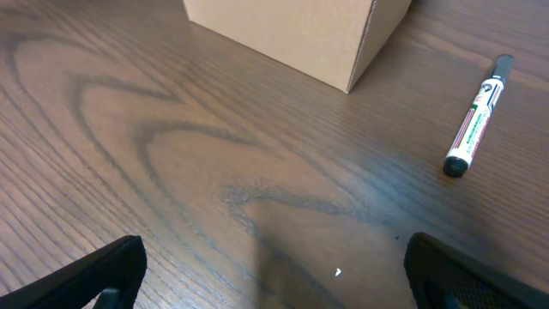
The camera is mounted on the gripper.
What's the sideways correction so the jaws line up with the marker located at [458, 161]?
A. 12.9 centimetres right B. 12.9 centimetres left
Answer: A
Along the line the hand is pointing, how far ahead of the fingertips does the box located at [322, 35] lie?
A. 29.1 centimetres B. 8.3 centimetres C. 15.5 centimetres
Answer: C
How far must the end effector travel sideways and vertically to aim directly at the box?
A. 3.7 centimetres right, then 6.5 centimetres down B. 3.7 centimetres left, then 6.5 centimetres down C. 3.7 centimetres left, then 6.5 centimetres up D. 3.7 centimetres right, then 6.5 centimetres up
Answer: D
